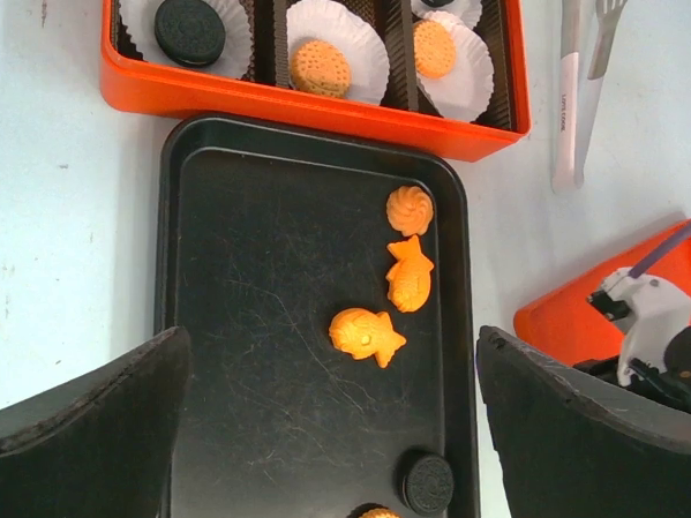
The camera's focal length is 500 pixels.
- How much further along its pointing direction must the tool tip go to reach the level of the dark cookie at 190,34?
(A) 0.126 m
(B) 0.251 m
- (B) 0.251 m
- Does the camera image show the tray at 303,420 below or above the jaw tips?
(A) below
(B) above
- (A) below
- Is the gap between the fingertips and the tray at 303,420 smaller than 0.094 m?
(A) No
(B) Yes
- (A) No
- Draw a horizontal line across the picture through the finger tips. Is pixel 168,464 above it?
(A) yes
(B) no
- (B) no
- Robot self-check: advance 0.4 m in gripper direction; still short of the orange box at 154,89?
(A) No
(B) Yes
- (A) No
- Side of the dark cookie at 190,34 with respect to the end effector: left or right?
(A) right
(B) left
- (B) left
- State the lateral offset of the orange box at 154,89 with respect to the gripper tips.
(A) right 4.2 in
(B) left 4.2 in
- (B) left 4.2 in
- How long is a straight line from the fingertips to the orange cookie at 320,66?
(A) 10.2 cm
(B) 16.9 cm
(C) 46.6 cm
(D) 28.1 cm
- (D) 28.1 cm
